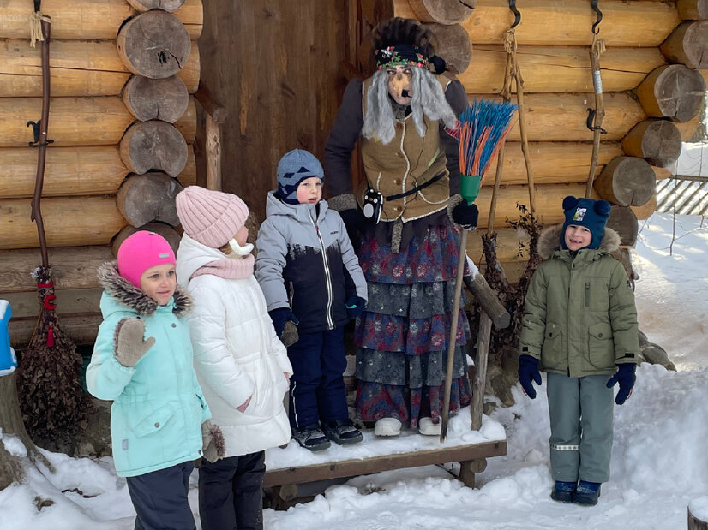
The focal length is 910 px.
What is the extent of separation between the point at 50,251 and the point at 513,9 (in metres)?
3.15

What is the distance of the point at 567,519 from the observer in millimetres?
4271

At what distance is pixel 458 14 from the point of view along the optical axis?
520 centimetres

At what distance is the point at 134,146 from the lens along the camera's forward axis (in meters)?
4.85

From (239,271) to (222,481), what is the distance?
0.87 metres

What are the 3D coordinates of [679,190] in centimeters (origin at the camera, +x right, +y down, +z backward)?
(574, -132, -1596)

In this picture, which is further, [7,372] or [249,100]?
[249,100]

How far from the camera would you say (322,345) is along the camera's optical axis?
4.68 meters

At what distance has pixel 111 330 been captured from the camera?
3.14m

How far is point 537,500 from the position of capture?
4.52 metres

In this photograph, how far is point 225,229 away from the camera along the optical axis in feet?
12.2

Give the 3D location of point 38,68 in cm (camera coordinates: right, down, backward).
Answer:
(-165, -103, -488)

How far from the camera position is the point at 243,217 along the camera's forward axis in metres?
3.74

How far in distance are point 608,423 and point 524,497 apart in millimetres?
574

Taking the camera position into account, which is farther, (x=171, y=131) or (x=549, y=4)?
(x=549, y=4)

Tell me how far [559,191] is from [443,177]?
1.67 meters

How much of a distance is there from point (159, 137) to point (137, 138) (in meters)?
0.11

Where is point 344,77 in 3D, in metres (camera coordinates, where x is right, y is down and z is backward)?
(-0.07, -1.29, -6.33)

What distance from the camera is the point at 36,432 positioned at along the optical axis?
192 inches

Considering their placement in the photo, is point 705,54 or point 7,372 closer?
point 7,372

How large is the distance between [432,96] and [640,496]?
230cm
